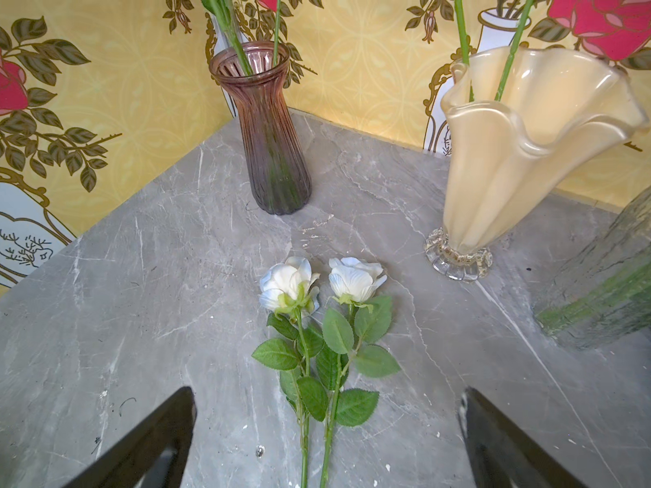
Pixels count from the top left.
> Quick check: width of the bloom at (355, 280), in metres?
0.069 metres
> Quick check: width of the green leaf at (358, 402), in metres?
0.039 metres
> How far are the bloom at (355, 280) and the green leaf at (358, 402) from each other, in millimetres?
125 millimetres
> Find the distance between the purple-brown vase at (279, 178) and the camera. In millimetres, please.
417 millimetres
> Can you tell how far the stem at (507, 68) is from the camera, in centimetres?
25.8 centimetres
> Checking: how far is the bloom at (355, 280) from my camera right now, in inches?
12.8 inches
